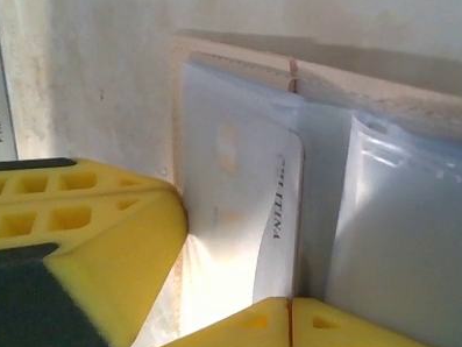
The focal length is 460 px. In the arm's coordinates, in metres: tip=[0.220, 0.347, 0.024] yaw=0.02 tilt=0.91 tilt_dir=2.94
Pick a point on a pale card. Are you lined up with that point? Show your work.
Pale card: at (239, 171)
Where the gripper would land if lowered straight down: (327, 303)
Gap right in the image ≈ -0.035 m
Gap up in the image ≈ 0.021 m
Image right, in the arm's axes = (cos(yaw), sin(yaw)) = (cos(0.02), sin(0.02)) = (1.000, 0.020)
Image up, in the arm's axes = (-sin(yaw), cos(yaw)) = (-0.020, 1.000)
Move = gap right × image right + gap up × image up = -0.035 × (1.000, 0.020) + 0.021 × (-0.020, 1.000) = (-0.035, 0.020) m
Target = tip + move = (0.220, 0.347) + (-0.035, 0.020) = (0.185, 0.367) m
Distance to move = √((-0.035)² + 0.020²) = 0.040 m
Lined up (within 0.02 m)? 0.040 ≥ 0.02, so no
